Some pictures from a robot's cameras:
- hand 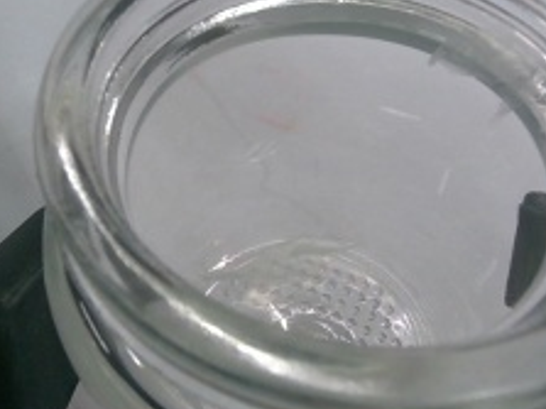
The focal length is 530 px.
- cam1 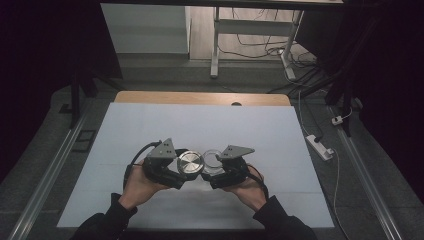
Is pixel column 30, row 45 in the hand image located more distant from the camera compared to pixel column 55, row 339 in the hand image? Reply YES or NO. YES
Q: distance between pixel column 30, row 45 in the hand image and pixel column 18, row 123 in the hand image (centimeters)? 6.5 cm
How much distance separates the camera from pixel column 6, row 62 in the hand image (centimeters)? 29.0 cm
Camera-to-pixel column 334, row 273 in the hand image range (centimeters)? 18.0 cm
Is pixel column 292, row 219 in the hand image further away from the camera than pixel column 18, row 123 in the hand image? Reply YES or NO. NO
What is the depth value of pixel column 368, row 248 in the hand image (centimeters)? 19.0 cm
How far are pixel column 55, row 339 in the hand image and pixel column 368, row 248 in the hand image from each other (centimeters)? 13.2 cm
